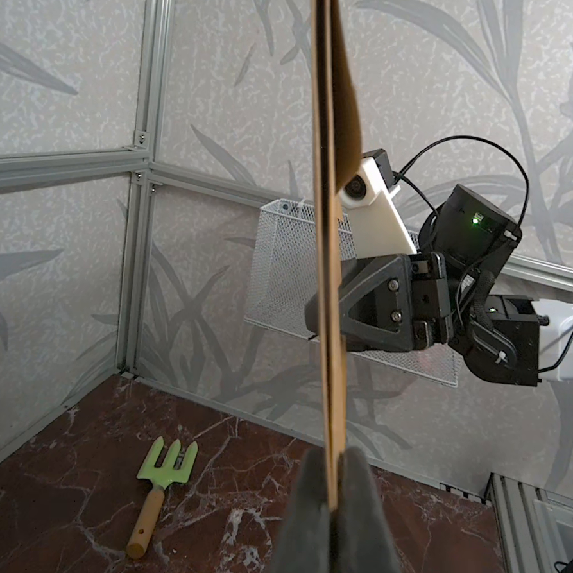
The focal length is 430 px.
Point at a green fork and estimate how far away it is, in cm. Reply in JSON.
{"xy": [163, 474], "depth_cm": 61.8}
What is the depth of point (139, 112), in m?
0.765
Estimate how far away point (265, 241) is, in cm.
67.0
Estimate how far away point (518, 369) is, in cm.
37.4
